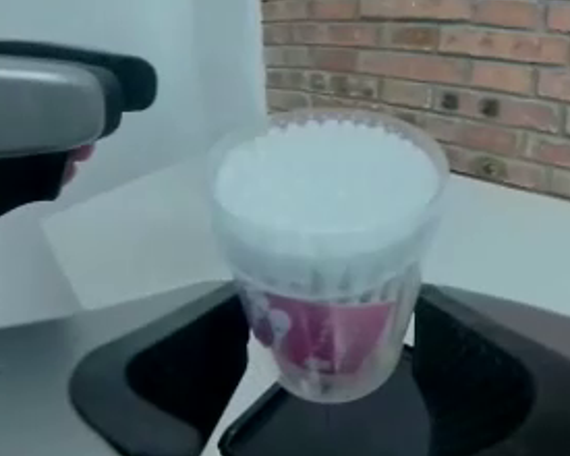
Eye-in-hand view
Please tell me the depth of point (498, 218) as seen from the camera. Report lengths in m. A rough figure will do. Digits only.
0.45
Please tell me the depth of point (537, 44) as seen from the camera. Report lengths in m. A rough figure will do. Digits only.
0.35
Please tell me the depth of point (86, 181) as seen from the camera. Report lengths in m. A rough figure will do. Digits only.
0.63
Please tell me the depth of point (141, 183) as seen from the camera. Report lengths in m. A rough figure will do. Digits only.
0.64
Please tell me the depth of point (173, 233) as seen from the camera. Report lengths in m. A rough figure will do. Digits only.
0.50
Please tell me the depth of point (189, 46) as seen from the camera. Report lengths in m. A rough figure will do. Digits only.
0.63
